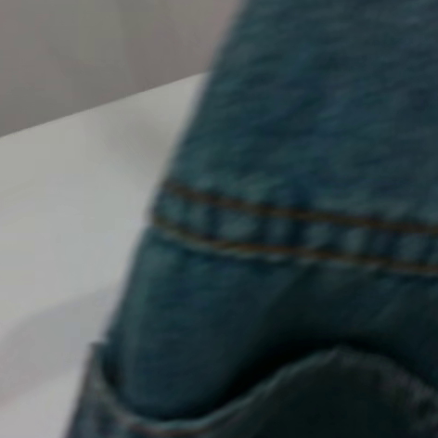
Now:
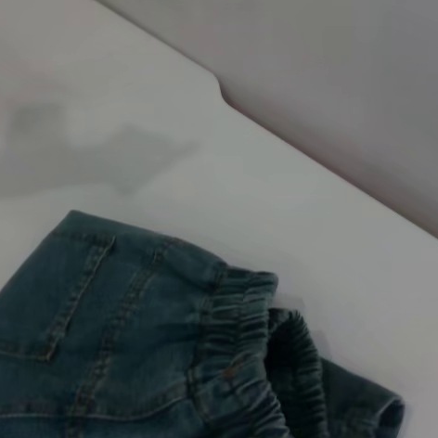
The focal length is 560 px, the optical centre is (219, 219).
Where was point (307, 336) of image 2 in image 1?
out of view
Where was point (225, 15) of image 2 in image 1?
out of view
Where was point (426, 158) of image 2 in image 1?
out of view
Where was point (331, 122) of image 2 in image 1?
out of view
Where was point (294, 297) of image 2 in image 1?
out of view
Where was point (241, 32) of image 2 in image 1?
out of view
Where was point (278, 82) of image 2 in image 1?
out of view
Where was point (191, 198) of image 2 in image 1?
out of view
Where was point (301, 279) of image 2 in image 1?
out of view
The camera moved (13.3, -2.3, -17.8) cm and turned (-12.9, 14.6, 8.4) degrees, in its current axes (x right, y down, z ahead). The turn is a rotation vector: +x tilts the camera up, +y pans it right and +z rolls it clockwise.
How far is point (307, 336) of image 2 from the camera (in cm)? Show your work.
Match in image 1: out of view, so can't triangulate
Depth by eye ≈ 36.3 cm
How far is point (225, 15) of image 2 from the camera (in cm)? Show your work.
Match in image 1: out of view, so can't triangulate
Depth by eye ≈ 53.0 cm
